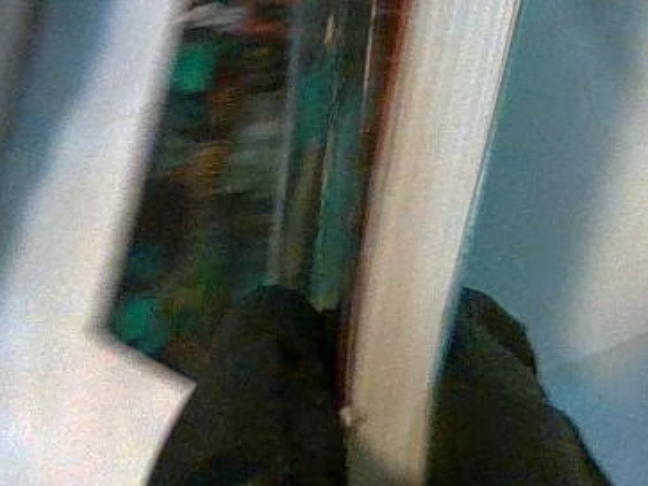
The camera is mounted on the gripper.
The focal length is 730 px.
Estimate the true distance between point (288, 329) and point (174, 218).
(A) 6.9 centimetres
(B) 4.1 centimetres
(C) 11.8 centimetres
(C) 11.8 centimetres
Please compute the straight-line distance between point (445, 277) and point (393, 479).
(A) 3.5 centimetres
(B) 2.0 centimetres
(B) 2.0 centimetres
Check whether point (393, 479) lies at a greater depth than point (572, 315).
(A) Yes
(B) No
(B) No
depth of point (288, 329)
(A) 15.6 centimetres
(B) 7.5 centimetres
(B) 7.5 centimetres
